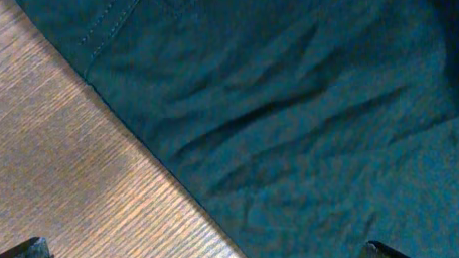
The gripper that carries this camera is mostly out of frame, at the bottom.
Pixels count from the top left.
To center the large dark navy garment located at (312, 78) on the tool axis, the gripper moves sixty-eight millimetres right and nineteen millimetres up.
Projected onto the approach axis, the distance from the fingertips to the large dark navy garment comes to one hundred thirty-one millimetres.
